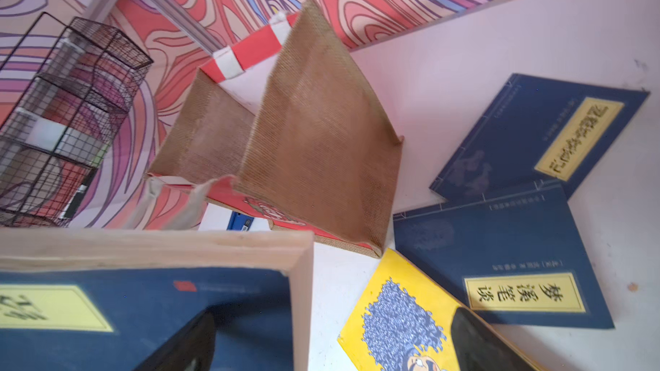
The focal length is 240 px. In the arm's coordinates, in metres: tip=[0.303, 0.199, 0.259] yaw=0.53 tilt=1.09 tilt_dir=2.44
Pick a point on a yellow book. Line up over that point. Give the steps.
Yellow book: pixel (406, 328)
Where the gripper would land: (447, 331)
Gap right in the picture ≈ -0.047 m
Gap up in the picture ≈ 0.003 m
Picture right, in the arm's axes = (cos(yaw), sin(yaw)) = (cos(0.53), sin(0.53)) = (0.863, 0.506)
Picture up, in the arm's axes = (-sin(yaw), cos(yaw)) = (-0.506, 0.863)
Move = gap right × picture right + gap up × picture up = -0.047 × (0.863, 0.506) + 0.003 × (-0.506, 0.863) = (-0.042, -0.021) m
New position = tip + move = (0.303, 0.199) + (-0.042, -0.021) = (0.261, 0.178) m
Distance to move = √((-0.042)² + (-0.021)²) = 0.047 m
Lined up already (within 0.02 m)? 0.047 ≥ 0.02, so no
